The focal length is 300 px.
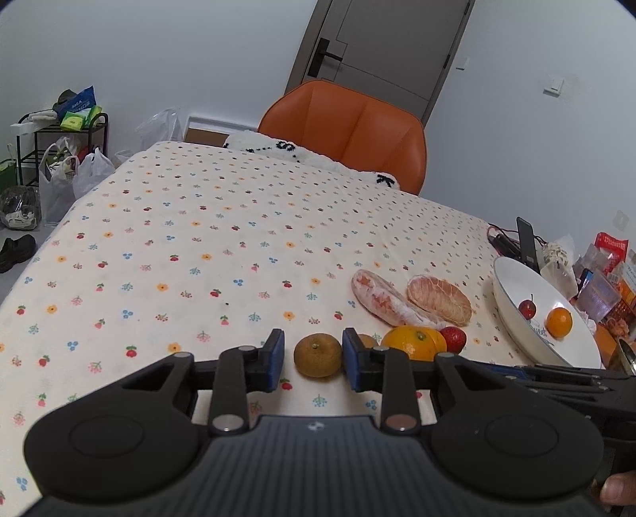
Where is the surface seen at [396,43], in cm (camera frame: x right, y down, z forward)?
(45.8, -126.4, 128.5)

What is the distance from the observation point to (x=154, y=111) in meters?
1.305

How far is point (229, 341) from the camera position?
16.6 cm

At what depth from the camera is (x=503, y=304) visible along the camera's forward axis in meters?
0.259

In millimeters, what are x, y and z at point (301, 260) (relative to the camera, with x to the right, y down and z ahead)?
(-12, -4, 255)

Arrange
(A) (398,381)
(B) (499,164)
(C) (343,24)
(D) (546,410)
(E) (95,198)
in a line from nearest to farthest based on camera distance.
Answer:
(D) (546,410), (A) (398,381), (E) (95,198), (B) (499,164), (C) (343,24)

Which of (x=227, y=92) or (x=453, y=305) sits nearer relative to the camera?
(x=453, y=305)

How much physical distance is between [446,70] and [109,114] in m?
2.028

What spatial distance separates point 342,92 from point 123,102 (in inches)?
51.80

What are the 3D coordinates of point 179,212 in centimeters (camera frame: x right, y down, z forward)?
(-12.8, -5.0, 25.4)

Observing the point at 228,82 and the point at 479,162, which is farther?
the point at 228,82

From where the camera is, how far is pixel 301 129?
2.533 feet

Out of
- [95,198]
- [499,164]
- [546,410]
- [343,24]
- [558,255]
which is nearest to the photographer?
[546,410]

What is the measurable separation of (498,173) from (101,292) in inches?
55.17

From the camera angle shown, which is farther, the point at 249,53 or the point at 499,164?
the point at 249,53

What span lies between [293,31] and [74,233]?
5.180ft

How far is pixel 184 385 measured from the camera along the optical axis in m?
0.078

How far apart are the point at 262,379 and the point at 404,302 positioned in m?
0.144

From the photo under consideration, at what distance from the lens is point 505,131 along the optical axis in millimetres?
1039

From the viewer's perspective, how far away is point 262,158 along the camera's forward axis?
44.6 cm

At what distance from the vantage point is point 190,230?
23.7cm

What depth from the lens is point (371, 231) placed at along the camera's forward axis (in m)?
0.345

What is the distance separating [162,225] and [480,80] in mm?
1667
